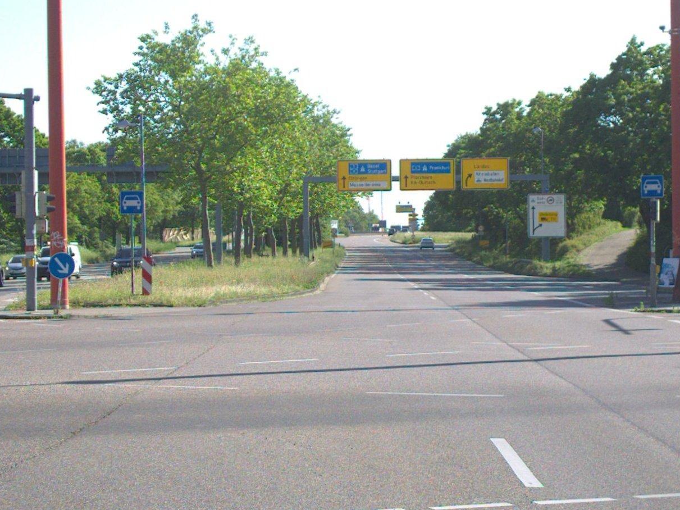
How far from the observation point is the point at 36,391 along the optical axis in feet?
66.9

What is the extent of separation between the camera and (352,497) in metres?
12.1

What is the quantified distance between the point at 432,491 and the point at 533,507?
92 centimetres

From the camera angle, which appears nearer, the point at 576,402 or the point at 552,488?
the point at 552,488

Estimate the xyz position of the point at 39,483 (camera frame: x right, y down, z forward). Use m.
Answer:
(-2.01, 1.51, 12.83)

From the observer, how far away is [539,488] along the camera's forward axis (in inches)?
496

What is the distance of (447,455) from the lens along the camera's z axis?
1442 cm

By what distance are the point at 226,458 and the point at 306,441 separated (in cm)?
154

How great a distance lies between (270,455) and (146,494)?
7.40 feet

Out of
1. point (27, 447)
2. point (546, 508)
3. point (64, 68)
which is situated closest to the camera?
point (546, 508)

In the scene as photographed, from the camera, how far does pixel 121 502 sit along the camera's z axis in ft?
38.9

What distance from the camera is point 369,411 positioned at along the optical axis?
18.3m

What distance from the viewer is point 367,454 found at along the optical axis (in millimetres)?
14520

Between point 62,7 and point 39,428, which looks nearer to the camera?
point 39,428

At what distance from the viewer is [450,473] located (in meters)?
13.4

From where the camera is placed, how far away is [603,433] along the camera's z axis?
1611cm

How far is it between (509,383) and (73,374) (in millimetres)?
5339

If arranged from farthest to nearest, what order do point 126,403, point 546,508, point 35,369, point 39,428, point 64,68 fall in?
1. point 64,68
2. point 35,369
3. point 126,403
4. point 39,428
5. point 546,508

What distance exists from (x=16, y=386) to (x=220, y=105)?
2320 inches

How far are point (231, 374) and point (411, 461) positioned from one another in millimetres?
9351

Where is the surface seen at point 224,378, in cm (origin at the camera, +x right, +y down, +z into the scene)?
(-134, 143, 2234)

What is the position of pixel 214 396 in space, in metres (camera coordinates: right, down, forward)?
(-1.29, 1.44, 19.69)

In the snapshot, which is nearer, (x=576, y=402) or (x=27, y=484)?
(x=27, y=484)
